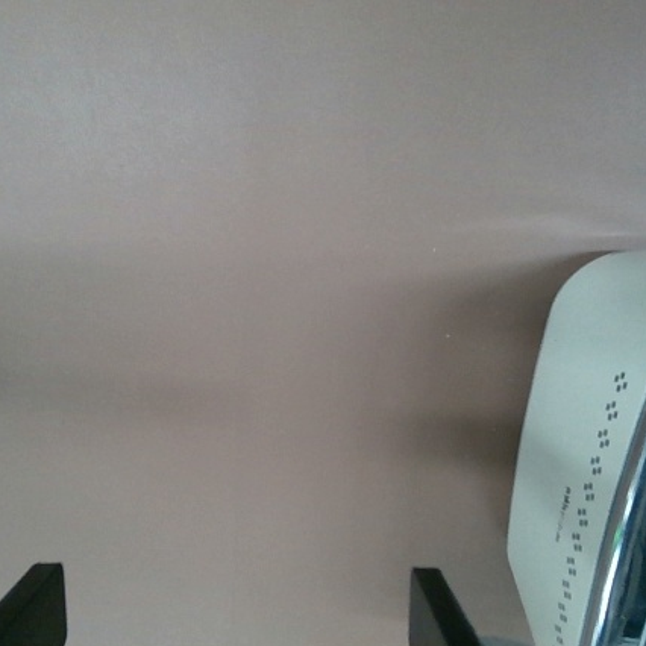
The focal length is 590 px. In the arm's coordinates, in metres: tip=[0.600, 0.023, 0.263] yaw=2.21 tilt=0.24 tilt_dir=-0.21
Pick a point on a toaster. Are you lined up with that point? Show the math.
Toaster: pixel (596, 455)
Where the gripper would land: (328, 351)
Gap right in the picture ≈ 0.133 m
Gap up in the picture ≈ -0.008 m
Picture right, in the arm's axes = (cos(yaw), sin(yaw)) = (cos(2.21), sin(2.21)) = (-0.597, 0.803)
Picture up, in the arm's axes = (-sin(yaw), cos(yaw)) = (-0.803, -0.597)
Move = gap right * picture right + gap up * picture up = 0.133 * (-0.597, 0.803) + (-0.008) * (-0.803, -0.597) = (-0.073, 0.112) m
New position = tip + move = (0.600, 0.023) + (-0.073, 0.112) = (0.527, 0.135) m
Distance to move = sqrt((-0.073)^2 + 0.112^2) = 0.134 m
Lined up (within 0.02 m)? 0.134 >= 0.02, so no
